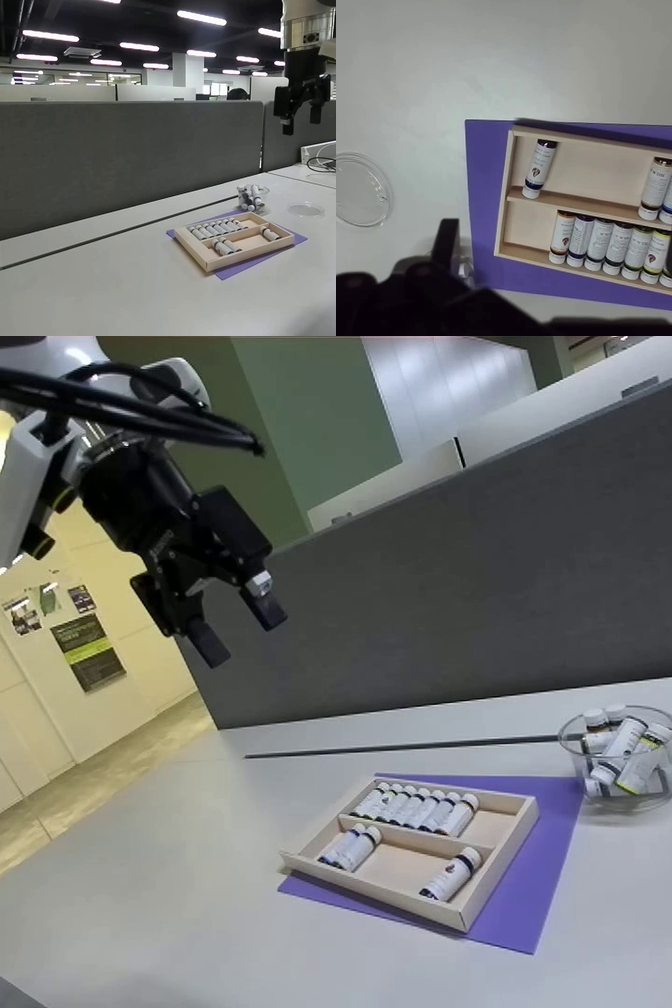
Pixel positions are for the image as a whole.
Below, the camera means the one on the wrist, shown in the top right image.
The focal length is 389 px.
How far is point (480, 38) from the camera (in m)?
0.45
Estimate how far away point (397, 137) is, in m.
0.52
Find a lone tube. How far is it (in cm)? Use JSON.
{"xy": [539, 167], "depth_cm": 46.8}
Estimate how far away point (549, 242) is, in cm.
53.3
